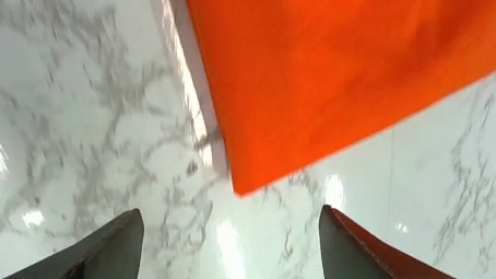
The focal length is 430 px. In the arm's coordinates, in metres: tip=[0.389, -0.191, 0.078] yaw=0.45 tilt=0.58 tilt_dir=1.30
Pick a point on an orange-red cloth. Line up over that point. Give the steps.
Orange-red cloth: at (342, 15)
Going straight down, the gripper lands at: (172, 147)
Gap right in the picture ≈ 0.078 m
Gap up in the picture ≈ 0.058 m
Picture right, in the arm's axes = (cos(yaw), sin(yaw)) = (cos(0.45), sin(0.45)) = (0.900, 0.435)
Picture up, in the arm's axes = (-sin(yaw), cos(yaw)) = (-0.435, 0.900)
Move = gap right * picture right + gap up * picture up = 0.078 * (0.900, 0.435) + 0.058 * (-0.435, 0.900) = (0.045, 0.086) m
Target = tip + move = (0.389, -0.191) + (0.045, 0.086) = (0.434, -0.105) m
Length of the move = sqrt(0.045^2 + 0.086^2) = 0.097 m
Already lined up (within 0.02 m)? 0.097 >= 0.02, so no
